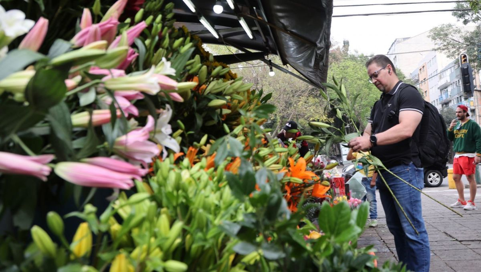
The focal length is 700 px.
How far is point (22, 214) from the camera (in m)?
1.981
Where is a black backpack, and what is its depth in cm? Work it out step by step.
Position in the image: (429, 134)
Edges: (403, 82), (443, 167)
Span in pixels = √((443 − 403)² + (167 − 82)²) = 94 px
Real span ≈ 59.6 cm
Depth = focal length × real span / span in pixels = 700 × 59.6 / 94 = 443.8 cm
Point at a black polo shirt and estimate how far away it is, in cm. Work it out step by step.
Position in the image: (389, 122)
Edges: (393, 166), (399, 81)
Span in pixels = √((399 − 393)² + (166 − 81)²) = 85 px
Real span ≈ 53.6 cm
Depth = focal length × real span / span in pixels = 700 × 53.6 / 85 = 441.4 cm
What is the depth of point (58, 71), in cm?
191.9
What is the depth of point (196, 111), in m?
2.566
